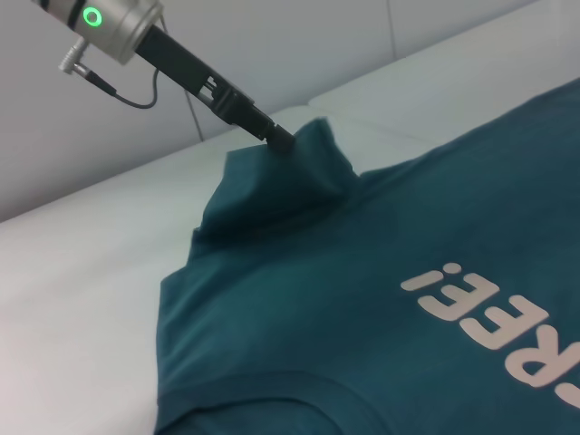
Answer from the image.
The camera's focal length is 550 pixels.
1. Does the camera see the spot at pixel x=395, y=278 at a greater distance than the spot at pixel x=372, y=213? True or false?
False
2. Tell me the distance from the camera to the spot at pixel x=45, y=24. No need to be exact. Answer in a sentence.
The depth is 73 centimeters.
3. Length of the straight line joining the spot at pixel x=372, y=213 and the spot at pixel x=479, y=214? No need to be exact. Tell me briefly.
Roughly 10 centimeters.
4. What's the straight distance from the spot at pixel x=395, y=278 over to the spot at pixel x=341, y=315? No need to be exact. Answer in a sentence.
They're about 6 centimeters apart.
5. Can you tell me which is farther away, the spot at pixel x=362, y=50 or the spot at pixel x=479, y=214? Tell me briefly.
Probably the spot at pixel x=362, y=50.
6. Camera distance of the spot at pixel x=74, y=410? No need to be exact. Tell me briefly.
Depth: 41 centimeters.
